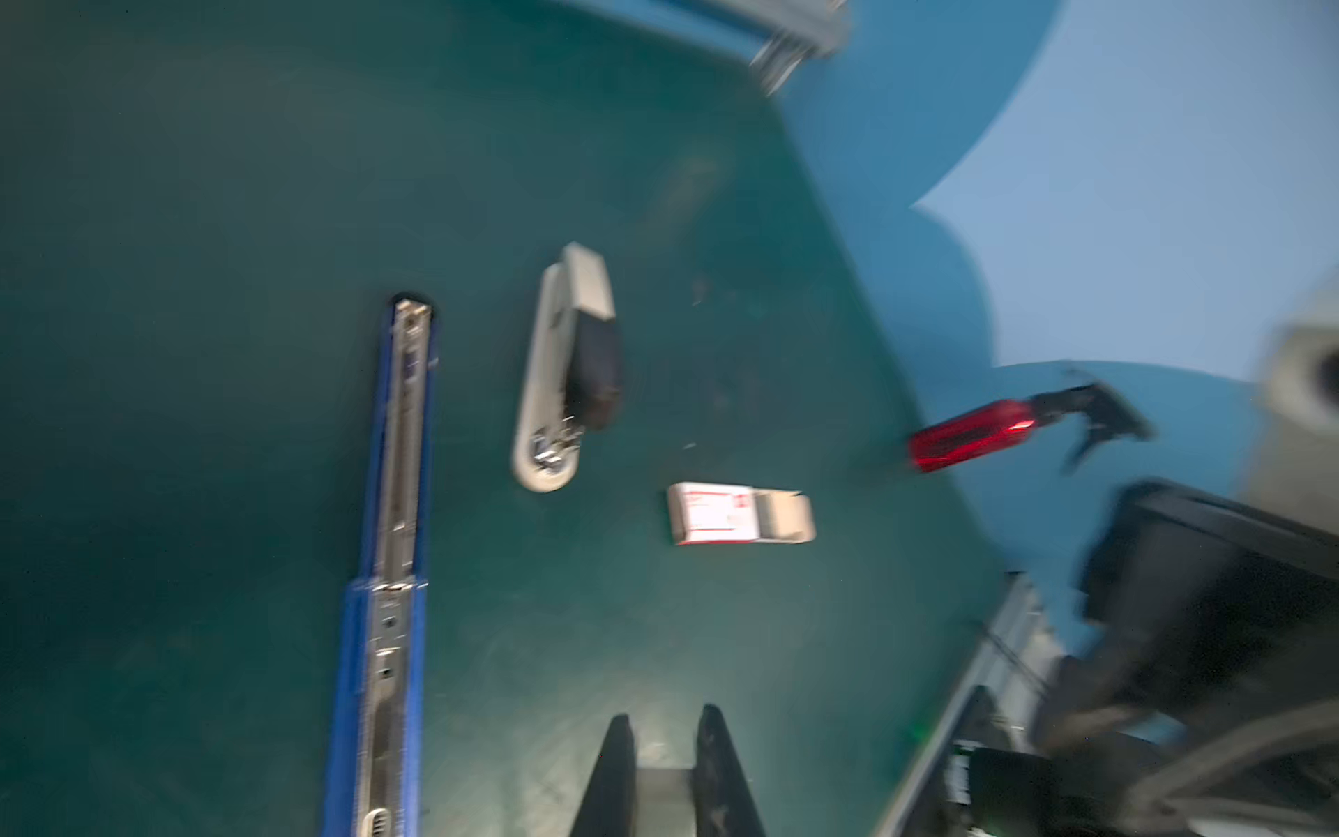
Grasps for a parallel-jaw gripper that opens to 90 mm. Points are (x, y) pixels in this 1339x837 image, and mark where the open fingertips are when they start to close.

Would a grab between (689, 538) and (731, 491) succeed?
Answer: No

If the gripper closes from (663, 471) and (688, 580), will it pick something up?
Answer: No

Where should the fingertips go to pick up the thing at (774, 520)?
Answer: [[731, 474], [742, 558]]

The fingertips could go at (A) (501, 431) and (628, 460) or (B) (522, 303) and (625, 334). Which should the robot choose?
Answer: B

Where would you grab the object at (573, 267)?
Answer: [[521, 315], [633, 361]]

